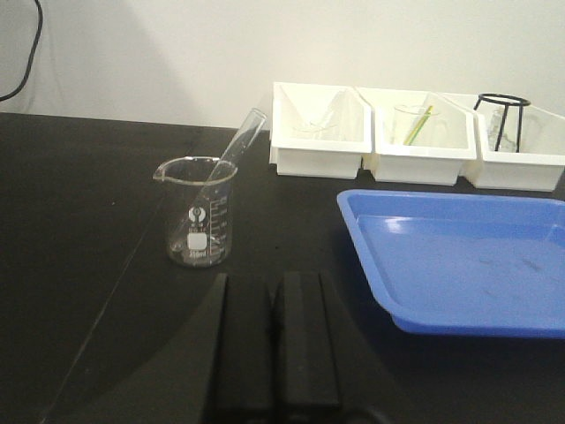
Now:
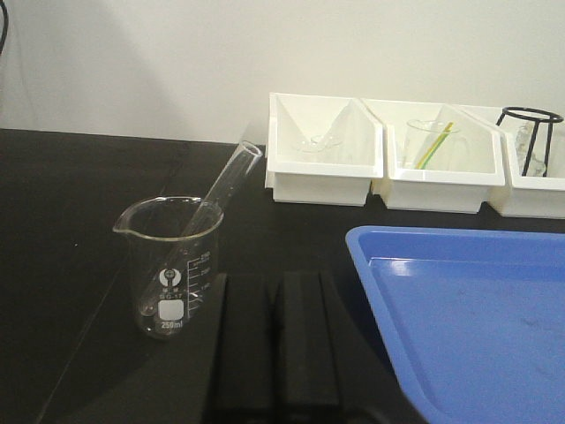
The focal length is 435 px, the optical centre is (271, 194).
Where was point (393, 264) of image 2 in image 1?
[377, 221]
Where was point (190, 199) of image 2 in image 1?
[210, 159]
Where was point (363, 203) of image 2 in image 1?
[354, 176]
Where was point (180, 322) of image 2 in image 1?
[204, 252]
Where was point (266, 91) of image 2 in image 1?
[270, 81]
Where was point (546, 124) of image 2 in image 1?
[517, 108]
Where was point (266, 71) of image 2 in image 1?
[270, 63]
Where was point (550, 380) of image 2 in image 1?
[495, 298]
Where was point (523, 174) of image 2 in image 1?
[494, 150]
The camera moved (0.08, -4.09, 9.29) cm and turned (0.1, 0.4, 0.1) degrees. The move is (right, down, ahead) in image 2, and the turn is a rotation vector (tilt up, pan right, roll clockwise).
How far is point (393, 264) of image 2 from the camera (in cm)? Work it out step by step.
Same point in image 1: (377, 221)
Lens distortion: small
Without the rotation = (377, 221) rotated by (-0.1, -0.4, -0.1) degrees = (374, 222)
Disparity in y = 222 - 264 = -42 px
Pixels from centre = 222 - 194 = 28 px
Depth = (focal length × move down - pixels from centre × move ahead) / disparity = (435 × (-4.09) - 28 × 9.29) / (-42) = (-1779.15 - 260.12) / (-42) = -2039.27 / (-42) = 48.6 cm
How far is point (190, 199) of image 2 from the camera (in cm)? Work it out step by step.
Same point in image 1: (210, 159)
Lens distortion: small
Without the rotation = (210, 159) rotated by (-0.1, -0.4, -0.1) degrees = (207, 160)
Disparity in y = 160 - 199 = -39 px
Pixels from centre = 160 - 194 = -34 px
Depth = (focal length × move down - pixels from centre × move ahead) / disparity = (435 × (-4.09) - (-34) × 9.29) / (-39) = (-1779.15 - (-315.86)) / (-39) = -1463.29 / (-39) = 37.5 cm
